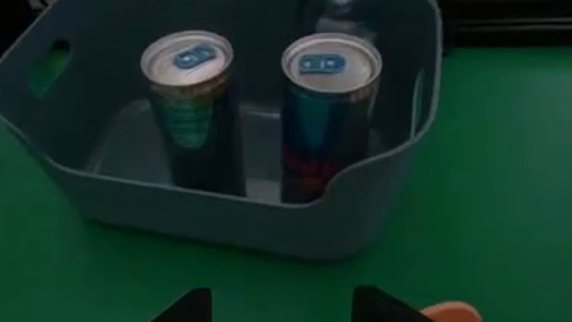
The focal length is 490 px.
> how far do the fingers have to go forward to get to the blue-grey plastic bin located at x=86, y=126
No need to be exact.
Around 315mm.
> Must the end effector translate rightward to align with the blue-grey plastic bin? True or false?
False.
